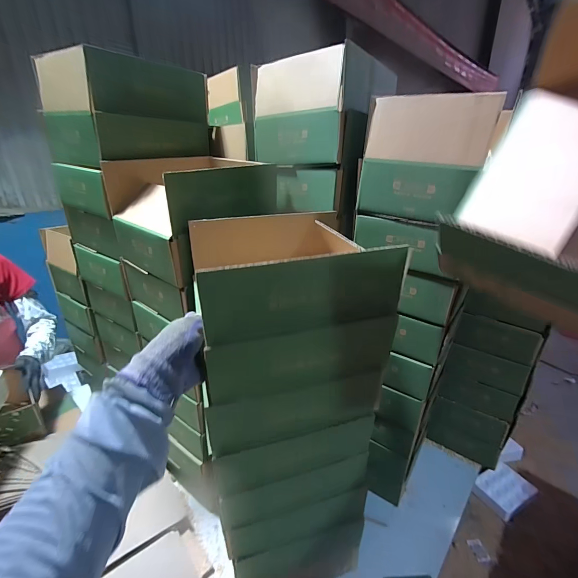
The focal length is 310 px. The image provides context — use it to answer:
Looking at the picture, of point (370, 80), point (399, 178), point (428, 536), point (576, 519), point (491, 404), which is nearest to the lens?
point (399, 178)

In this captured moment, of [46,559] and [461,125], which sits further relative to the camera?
[461,125]

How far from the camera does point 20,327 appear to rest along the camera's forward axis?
3.504 feet

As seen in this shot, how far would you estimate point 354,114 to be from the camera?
52.9 cm

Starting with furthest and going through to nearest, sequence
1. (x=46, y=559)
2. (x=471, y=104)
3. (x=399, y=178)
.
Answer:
(x=399, y=178) > (x=471, y=104) > (x=46, y=559)

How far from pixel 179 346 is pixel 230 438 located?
6.83 inches

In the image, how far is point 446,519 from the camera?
741 millimetres

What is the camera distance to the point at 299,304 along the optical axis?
0.35 m

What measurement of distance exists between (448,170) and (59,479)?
56.6 centimetres

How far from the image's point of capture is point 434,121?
0.45 m

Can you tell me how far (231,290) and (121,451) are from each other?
0.546ft

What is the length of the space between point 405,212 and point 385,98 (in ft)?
0.59

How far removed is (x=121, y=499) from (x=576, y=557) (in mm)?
1955

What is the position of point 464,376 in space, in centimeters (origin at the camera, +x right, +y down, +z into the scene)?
(48.0, 23.9, 83.6)

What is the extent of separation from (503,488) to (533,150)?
1932 mm

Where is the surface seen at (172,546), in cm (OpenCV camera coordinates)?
(-25.5, 56.5, 67.0)

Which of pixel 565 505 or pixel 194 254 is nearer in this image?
pixel 194 254

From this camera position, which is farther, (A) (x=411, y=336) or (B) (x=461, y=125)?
(A) (x=411, y=336)

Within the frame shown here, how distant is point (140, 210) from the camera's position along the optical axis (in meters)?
0.57

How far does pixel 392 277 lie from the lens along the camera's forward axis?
1.218 feet

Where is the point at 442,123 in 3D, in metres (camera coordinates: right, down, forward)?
(0.222, -0.240, 0.443)

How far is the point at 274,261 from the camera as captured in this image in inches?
12.42

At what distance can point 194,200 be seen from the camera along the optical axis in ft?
1.56
